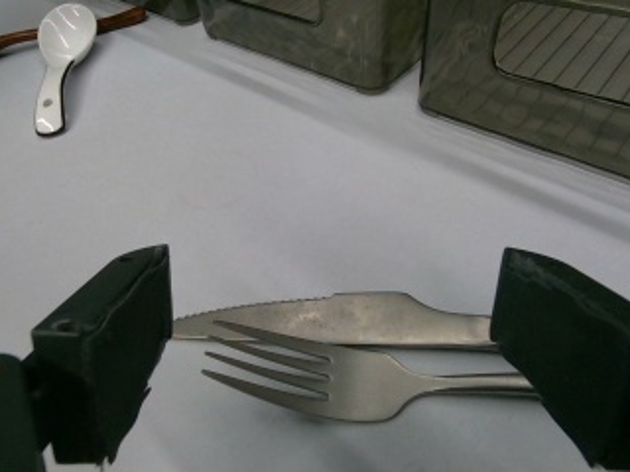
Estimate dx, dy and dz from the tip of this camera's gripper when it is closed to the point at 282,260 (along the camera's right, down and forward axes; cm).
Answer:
(-1.5, 0.3, 5.5)

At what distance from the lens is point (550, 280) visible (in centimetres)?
7.9

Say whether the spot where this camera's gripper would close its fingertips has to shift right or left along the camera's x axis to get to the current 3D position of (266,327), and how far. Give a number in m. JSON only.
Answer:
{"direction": "left", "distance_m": 0.019}

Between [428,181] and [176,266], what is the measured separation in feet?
0.37

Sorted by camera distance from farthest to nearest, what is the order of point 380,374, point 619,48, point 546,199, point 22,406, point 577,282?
point 619,48, point 546,199, point 380,374, point 577,282, point 22,406

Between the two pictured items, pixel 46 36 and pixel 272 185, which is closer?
pixel 272 185

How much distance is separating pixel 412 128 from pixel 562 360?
15.4cm

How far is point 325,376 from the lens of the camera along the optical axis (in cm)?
13.6

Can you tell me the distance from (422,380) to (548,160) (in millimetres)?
116

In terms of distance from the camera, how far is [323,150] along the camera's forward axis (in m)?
0.21

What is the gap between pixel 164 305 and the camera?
8.3cm

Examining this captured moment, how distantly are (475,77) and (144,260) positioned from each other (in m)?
0.17

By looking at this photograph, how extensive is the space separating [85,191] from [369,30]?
160 millimetres

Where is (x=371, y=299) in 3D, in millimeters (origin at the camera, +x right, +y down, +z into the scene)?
(20, 23, 153)

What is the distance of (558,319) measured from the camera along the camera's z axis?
7.7 centimetres

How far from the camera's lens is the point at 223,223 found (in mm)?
183

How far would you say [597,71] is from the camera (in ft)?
0.74

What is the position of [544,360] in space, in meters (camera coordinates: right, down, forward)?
(0.042, 0.023, 0.080)

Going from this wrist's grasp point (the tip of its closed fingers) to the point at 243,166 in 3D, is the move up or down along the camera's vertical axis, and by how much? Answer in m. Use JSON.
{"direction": "up", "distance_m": 0.040}

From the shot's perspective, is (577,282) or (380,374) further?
(380,374)

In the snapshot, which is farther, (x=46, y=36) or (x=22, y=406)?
(x=46, y=36)

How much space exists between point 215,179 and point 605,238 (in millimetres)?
160

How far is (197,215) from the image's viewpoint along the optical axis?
188mm

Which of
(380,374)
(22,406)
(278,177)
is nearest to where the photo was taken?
(22,406)

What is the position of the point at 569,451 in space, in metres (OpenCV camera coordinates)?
(0.068, 0.058, 0.118)

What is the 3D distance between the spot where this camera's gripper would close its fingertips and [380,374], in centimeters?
4.7

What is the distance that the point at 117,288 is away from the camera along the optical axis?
0.07m
